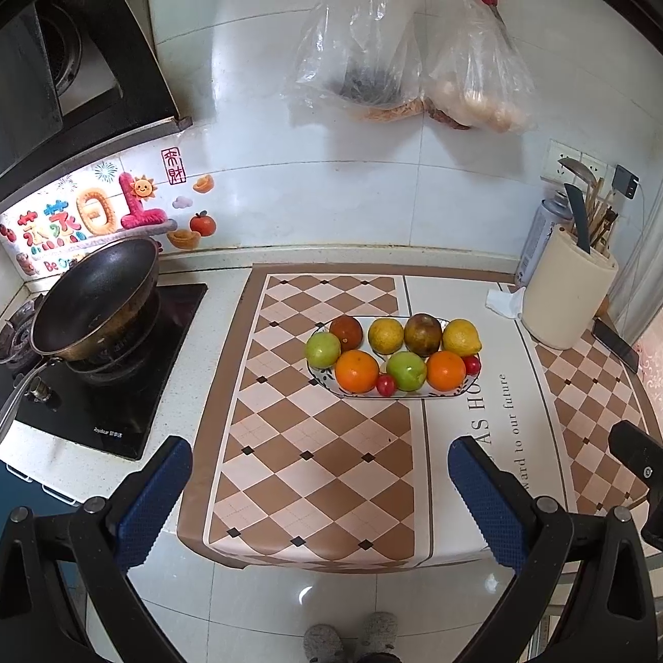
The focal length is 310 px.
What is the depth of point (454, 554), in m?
0.307
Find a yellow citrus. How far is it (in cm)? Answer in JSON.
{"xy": [386, 335], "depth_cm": 46.5}
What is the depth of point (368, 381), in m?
0.427
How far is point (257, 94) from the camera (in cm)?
39.6
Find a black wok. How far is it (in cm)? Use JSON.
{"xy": [98, 301], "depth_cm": 54.5}
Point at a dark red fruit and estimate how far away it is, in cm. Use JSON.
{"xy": [345, 330], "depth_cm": 47.5}
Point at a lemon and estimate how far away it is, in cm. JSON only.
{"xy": [462, 337], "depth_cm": 43.9}
